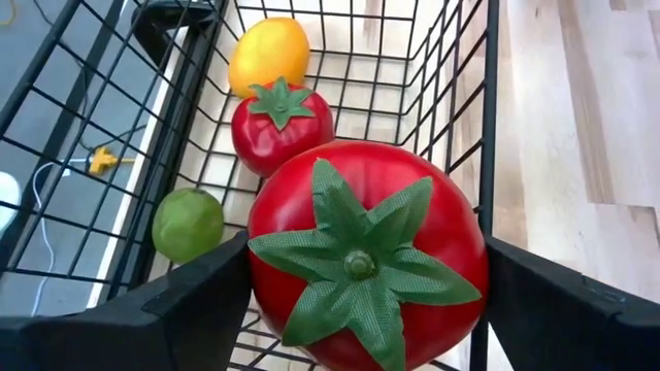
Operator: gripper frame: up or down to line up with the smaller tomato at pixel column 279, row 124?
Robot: up
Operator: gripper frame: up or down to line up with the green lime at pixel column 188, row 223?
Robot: down
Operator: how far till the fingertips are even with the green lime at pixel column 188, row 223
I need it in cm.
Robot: 9.9 cm
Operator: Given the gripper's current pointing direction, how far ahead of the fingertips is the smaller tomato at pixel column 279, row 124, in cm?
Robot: 11.1 cm
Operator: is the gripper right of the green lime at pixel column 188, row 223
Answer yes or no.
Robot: yes
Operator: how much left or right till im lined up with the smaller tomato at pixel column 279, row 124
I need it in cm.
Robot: left 4.3 cm
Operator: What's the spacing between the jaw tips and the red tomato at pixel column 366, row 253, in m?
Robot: 0.034 m
